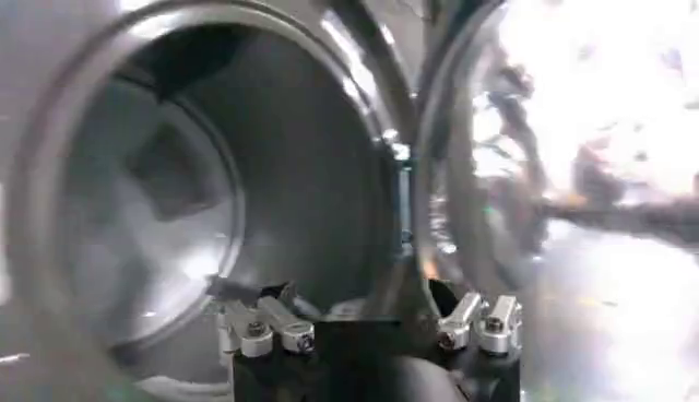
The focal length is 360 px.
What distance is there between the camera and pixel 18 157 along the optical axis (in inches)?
9.12

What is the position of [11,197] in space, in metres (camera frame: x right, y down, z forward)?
(-0.216, -0.003, 0.229)

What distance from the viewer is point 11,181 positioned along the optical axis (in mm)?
229

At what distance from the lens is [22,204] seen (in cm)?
23.4

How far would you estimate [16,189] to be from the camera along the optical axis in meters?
0.231

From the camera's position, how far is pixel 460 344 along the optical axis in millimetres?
146

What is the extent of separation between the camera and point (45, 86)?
0.240 metres

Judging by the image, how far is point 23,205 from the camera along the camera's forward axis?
0.767 feet

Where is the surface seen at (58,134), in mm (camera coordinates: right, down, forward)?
(-202, -46, 249)

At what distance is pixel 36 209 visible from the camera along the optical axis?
239 millimetres

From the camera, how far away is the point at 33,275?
236 mm
